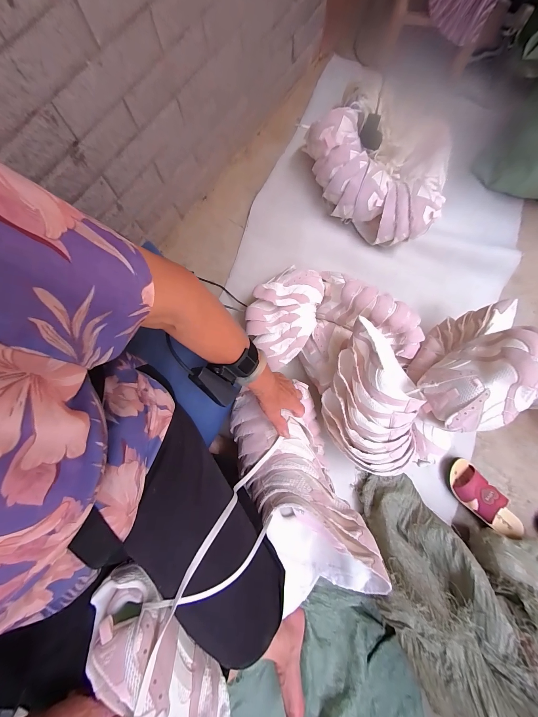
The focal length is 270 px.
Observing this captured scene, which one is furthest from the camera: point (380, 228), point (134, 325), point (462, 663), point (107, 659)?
point (380, 228)

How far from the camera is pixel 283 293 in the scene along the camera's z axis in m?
0.631

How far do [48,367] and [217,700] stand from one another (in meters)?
0.457

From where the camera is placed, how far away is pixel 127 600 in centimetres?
34.7

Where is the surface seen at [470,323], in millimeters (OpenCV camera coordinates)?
(459, -81, 615)

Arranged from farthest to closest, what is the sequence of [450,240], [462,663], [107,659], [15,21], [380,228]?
1. [450,240]
2. [380,228]
3. [462,663]
4. [15,21]
5. [107,659]

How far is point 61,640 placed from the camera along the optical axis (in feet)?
1.078

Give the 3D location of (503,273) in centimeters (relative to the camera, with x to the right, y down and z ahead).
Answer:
(68.8, -25.1, 79.2)

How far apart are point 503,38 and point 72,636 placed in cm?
184.0

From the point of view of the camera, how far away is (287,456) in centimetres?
48.0

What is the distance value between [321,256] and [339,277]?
0.144 m

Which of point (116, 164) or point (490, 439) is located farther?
point (490, 439)

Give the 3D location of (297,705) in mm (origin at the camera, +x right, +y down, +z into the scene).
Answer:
(58, 696, 536)

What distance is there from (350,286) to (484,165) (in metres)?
0.724

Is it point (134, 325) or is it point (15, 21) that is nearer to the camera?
point (134, 325)

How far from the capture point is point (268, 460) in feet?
1.582

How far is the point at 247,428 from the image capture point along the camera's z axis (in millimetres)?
516

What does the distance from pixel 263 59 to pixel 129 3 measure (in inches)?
16.81

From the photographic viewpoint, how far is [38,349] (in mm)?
158

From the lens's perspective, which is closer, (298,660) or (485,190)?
(298,660)

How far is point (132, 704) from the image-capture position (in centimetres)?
29.6

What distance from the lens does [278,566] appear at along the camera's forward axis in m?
0.384

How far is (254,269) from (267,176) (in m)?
0.359
